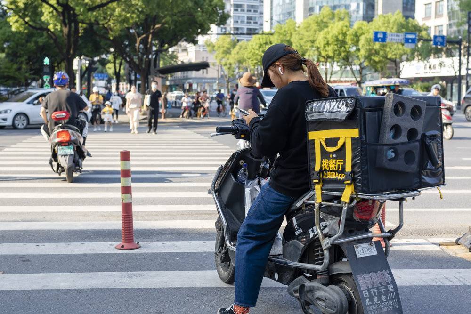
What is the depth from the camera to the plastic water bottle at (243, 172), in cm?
447.7
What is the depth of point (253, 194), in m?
4.367
